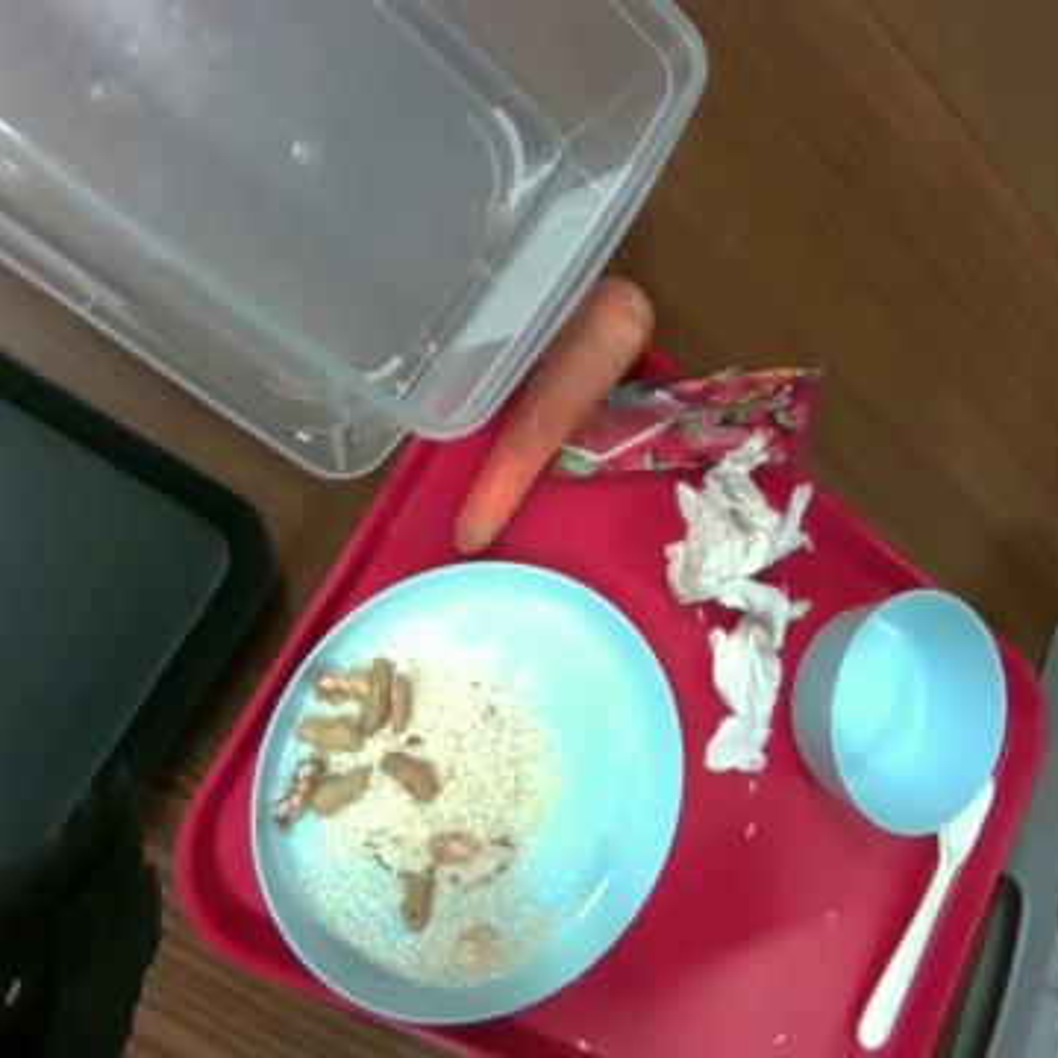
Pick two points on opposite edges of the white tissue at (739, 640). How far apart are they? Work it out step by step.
Physical size ≈ 15.3 cm
Opposite edges: (739, 451), (739, 768)
Apparent size = 768 − 451 = 317 px
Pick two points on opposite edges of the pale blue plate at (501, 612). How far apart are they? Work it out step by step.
Physical size ≈ 18.1 cm
Opposite edges: (254, 792), (680, 792)
Apparent size = 680 − 254 = 426 px
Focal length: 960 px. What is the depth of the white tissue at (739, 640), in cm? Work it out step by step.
Depth = focal length × physical size ÷ apparent size = 960 × 15.3 ÷ 317 = 46.3 cm
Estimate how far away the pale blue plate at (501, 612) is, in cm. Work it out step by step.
Depth = focal length × physical size ÷ apparent size = 960 × 18.1 ÷ 426 = 40.8 cm
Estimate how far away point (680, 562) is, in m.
0.445
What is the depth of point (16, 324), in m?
0.326
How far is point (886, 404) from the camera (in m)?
0.526
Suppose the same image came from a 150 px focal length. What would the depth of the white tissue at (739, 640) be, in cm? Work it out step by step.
Depth = focal length × physical size ÷ apparent size = 150 × 15.3 ÷ 317 = 7.2 cm
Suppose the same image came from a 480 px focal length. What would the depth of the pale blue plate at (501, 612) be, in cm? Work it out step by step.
Depth = focal length × physical size ÷ apparent size = 480 × 18.1 ÷ 426 = 20.4 cm
